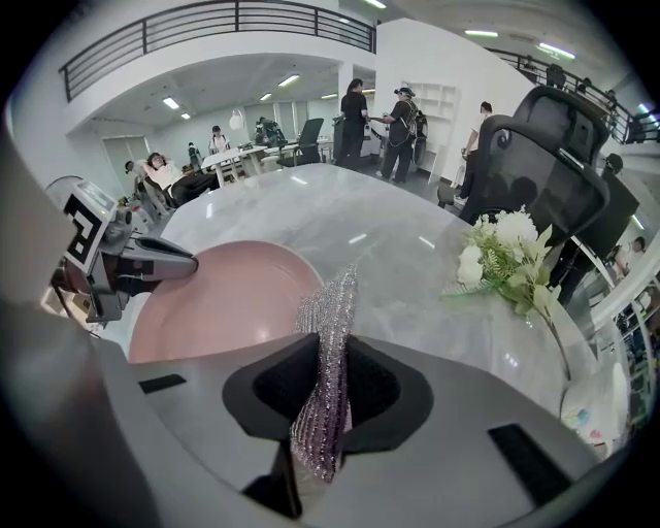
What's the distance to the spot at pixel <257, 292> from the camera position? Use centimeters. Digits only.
18.5
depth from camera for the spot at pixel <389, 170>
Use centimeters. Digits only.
247.8
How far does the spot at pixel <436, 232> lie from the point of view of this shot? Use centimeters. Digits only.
27.4
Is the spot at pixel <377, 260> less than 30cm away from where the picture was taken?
yes
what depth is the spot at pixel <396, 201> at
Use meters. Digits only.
0.363
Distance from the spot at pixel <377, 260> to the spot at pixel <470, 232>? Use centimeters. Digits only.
18.6
